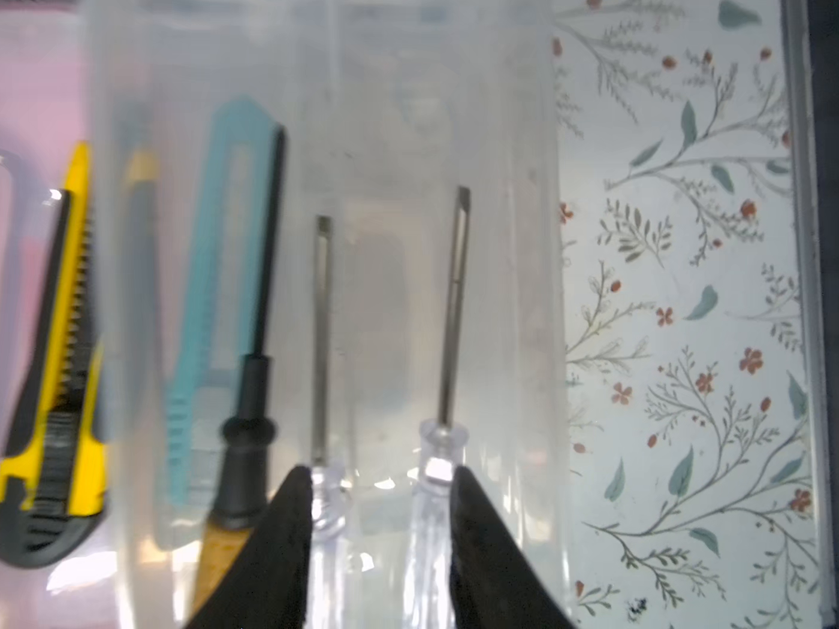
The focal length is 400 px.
I need to center on the yellow-and-black utility knife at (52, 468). Shift left or right? -> Left
Give the depth of the yellow-and-black utility knife relative to the camera. (in centimetres) -> 13.8 cm
